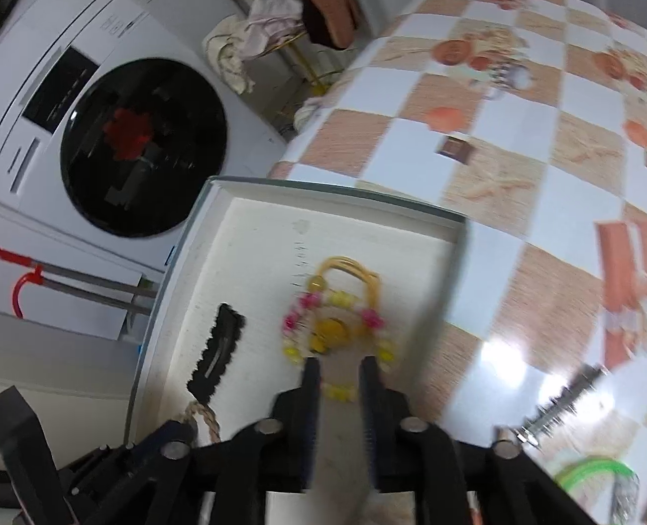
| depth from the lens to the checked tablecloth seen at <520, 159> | 17.6 centimetres |
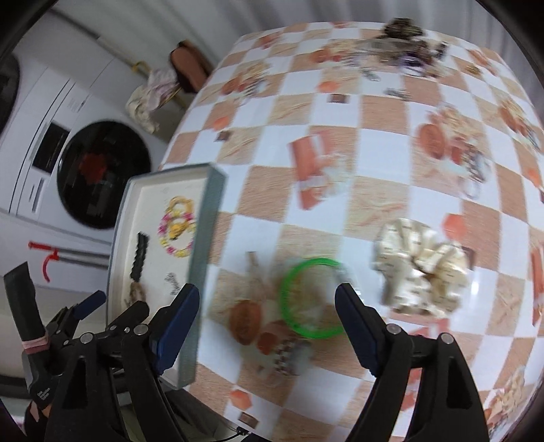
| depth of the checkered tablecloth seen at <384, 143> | 19.7 centimetres |
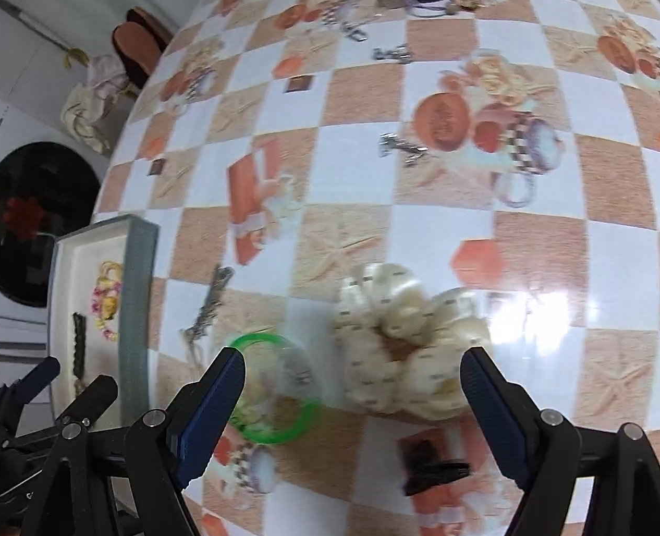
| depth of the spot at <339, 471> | 18.1 centimetres |
